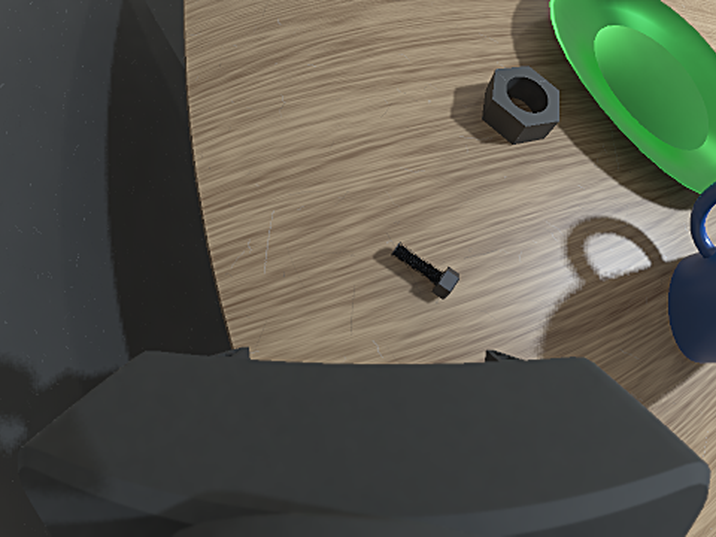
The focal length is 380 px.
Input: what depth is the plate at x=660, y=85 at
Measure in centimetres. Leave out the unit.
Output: 19
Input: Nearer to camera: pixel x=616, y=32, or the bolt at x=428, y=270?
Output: bolt at x=428, y=270
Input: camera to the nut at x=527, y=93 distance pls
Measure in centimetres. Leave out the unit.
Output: 18
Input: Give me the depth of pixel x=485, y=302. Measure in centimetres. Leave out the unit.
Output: 17
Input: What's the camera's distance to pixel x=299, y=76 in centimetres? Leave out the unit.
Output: 20
